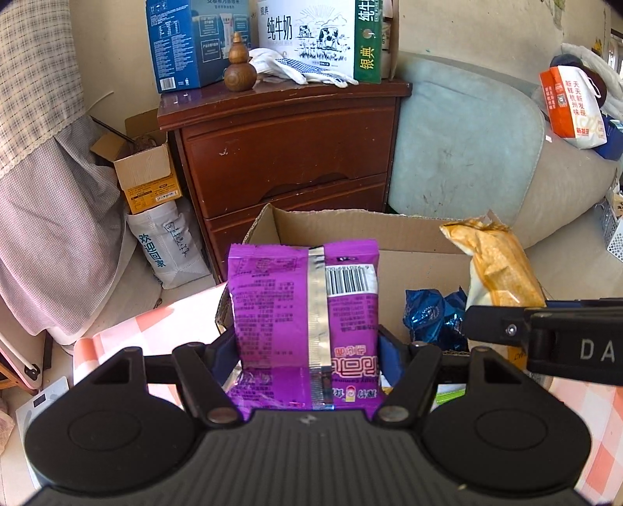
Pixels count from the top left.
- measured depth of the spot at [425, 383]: 2.8 inches.
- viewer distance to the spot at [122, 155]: 21.5 inches.
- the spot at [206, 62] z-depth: 18.3 inches.
